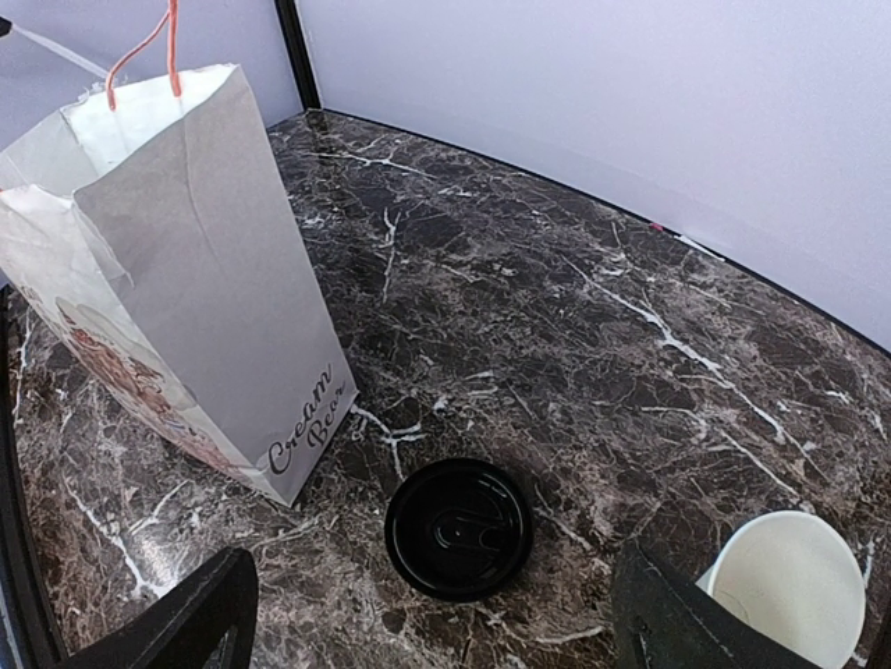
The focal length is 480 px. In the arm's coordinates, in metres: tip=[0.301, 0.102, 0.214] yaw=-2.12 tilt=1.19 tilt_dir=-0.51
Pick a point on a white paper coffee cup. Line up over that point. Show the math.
White paper coffee cup: pixel (784, 574)
Where the gripper would land: (467, 653)
Error right in the image ≈ 0.164 m
Error up in the image ≈ 0.004 m
Image right, in the arm's axes = (cos(yaw), sin(yaw)) = (cos(-2.12), sin(-2.12)) = (-0.522, -0.853)
Image up, in the arm's axes = (-sin(yaw), cos(yaw)) = (0.853, -0.522)
Move = error right · image right + error up · image up = 0.164 · (-0.522, -0.853) + 0.004 · (0.853, -0.522) = (-0.082, -0.142) m
Target = tip + move = (0.301, 0.102) + (-0.082, -0.142) = (0.219, -0.040) m
Length of the move = √((-0.082)² + (-0.142)²) = 0.164 m
Already lined up (within 0.02 m)? 0.164 ≥ 0.02, so no
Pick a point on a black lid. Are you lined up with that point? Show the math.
Black lid: pixel (460, 519)
Where the gripper would land: (467, 653)
Error right in the image ≈ -0.001 m
Error up in the image ≈ 0.085 m
Image right, in the arm's axes = (cos(yaw), sin(yaw)) = (cos(-2.12), sin(-2.12)) = (-0.522, -0.853)
Image up, in the arm's axes = (-sin(yaw), cos(yaw)) = (0.853, -0.522)
Move = error right · image right + error up · image up = -0.001 · (-0.522, -0.853) + 0.085 · (0.853, -0.522) = (0.073, -0.044) m
Target = tip + move = (0.301, 0.102) + (0.073, -0.044) = (0.374, 0.058) m
Length of the move = √(0.073² + (-0.044)²) = 0.085 m
Lined up (within 0.02 m)? 0.085 ≥ 0.02, so no
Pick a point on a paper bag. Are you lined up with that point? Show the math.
Paper bag: pixel (149, 236)
Where the gripper would land: (467, 653)
Error right in the image ≈ -0.115 m
Error up in the image ≈ 0.119 m
Image right, in the arm's axes = (cos(yaw), sin(yaw)) = (cos(-2.12), sin(-2.12)) = (-0.522, -0.853)
Image up, in the arm's axes = (-sin(yaw), cos(yaw)) = (0.853, -0.522)
Move = error right · image right + error up · image up = -0.115 · (-0.522, -0.853) + 0.119 · (0.853, -0.522) = (0.162, 0.036) m
Target = tip + move = (0.301, 0.102) + (0.162, 0.036) = (0.463, 0.138) m
Length of the move = √(0.162² + 0.036²) = 0.166 m
Lined up (within 0.02 m)? 0.166 ≥ 0.02, so no
